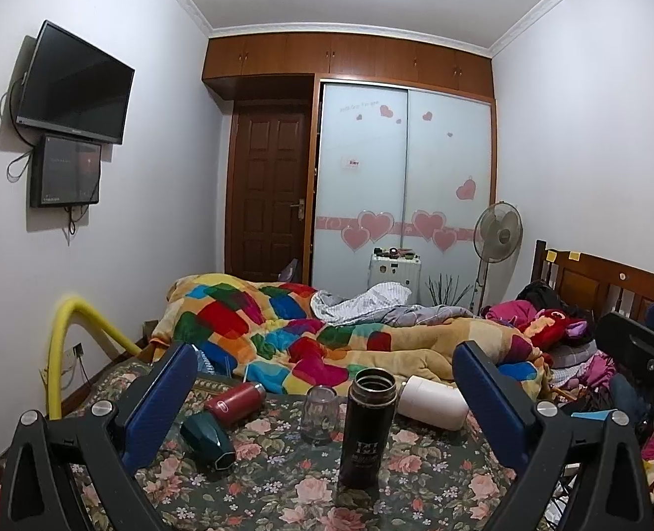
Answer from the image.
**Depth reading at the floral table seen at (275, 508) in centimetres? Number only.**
32.9

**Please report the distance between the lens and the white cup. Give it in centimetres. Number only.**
49.3

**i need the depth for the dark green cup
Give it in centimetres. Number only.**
38.8

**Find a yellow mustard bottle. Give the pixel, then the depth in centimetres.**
no yellow mustard bottle visible

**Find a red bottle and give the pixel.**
(235, 396)

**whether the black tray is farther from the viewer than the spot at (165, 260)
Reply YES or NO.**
no black tray visible

